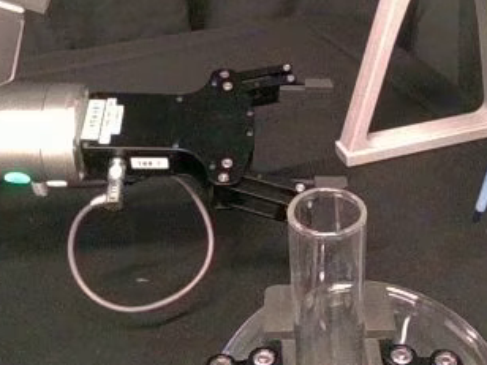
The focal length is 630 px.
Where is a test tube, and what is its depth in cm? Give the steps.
Position in the image: (328, 217)
Endpoints: (294, 309), (362, 309)
Apparent size = 362 - 294 = 68 px
Actual size: about 1.5 cm
Distance from the camera = focal length * actual size / apparent size = 630 * 1.5 / 68 = 13.9 cm
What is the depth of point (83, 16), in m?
0.750
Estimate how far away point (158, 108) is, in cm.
36.7
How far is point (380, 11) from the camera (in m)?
0.481
